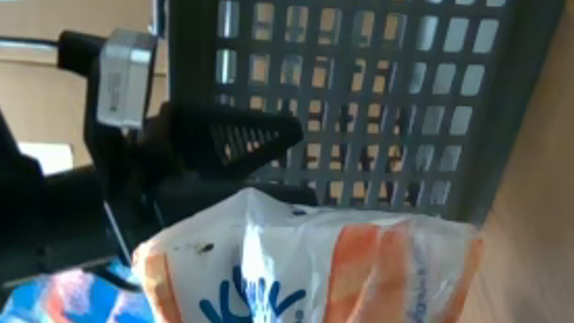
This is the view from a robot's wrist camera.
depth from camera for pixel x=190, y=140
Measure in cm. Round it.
Its depth is about 42 centimeters.
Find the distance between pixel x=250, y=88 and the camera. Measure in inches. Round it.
Close to 19 inches.
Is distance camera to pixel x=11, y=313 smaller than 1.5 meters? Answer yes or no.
yes
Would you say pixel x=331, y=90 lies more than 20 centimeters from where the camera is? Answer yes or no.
yes
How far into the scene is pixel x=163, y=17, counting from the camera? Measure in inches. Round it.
17 inches from the camera.
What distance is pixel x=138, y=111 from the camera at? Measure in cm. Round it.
Roughly 35 centimeters.
